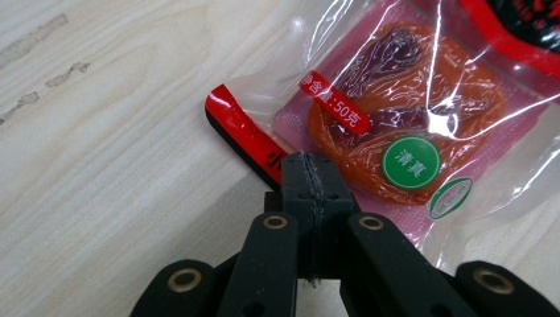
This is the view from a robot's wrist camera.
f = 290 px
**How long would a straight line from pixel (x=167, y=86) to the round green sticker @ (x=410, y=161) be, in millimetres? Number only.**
103

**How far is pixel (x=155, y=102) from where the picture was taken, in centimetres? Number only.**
12.1

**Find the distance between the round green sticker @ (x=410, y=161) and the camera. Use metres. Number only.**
0.104

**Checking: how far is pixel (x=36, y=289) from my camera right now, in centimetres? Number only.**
10.0

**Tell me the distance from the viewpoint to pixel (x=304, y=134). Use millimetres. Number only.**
110

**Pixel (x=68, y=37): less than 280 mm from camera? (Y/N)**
Y

